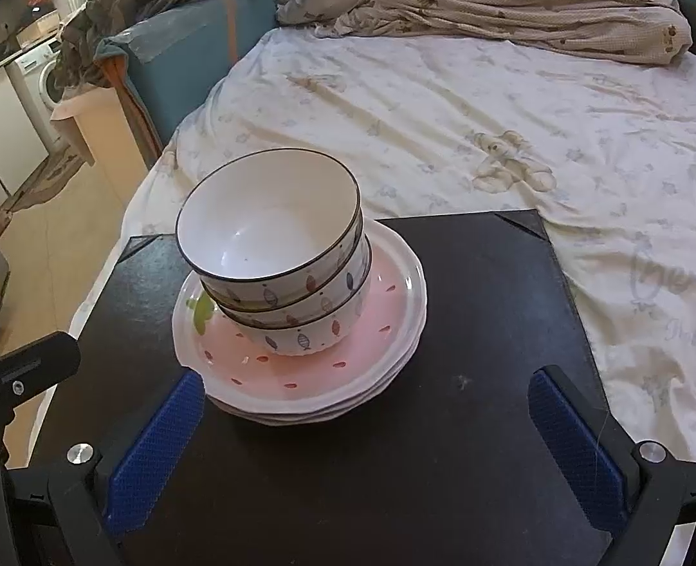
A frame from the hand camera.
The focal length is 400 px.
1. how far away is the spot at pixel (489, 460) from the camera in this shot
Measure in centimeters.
Close to 23.4 cm.
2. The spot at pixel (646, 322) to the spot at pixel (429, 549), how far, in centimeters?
Around 24.0 cm, point to point.
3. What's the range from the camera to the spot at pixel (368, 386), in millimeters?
About 242 mm.
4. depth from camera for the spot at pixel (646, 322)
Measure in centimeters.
Somewhere near 25.6 cm.
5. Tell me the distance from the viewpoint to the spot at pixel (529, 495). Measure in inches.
The camera is 8.3 in from the spot at pixel (529, 495).
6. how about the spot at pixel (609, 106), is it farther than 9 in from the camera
Yes.
